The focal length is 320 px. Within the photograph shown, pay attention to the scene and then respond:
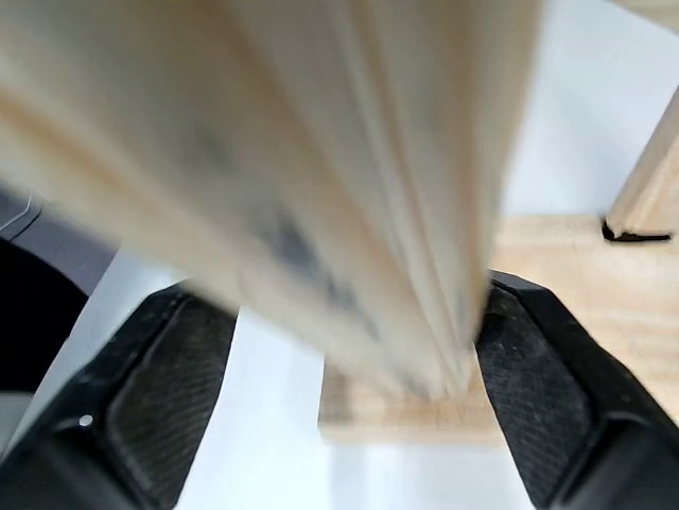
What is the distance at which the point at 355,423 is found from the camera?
0.475 ft

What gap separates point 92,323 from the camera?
0.774ft

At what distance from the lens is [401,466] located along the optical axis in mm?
149

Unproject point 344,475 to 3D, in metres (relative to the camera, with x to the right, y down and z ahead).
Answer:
(-0.001, 0.099, 0.151)

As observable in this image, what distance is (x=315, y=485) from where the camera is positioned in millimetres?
150

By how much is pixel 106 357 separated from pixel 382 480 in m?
0.136

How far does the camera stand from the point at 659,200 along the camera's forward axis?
18.6 centimetres

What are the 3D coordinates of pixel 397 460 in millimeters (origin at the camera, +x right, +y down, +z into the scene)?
(24, 91, 150)

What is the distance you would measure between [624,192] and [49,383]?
383 millimetres

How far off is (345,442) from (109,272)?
0.244 m

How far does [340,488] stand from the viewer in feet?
0.486

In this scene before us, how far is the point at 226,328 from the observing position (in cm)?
8.4

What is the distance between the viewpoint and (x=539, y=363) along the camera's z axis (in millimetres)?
61

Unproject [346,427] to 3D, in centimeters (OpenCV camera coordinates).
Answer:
(0.0, 7.4, 14.7)

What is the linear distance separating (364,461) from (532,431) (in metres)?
0.111

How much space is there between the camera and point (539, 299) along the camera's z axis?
0.069m

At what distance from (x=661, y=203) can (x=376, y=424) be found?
20.8 cm
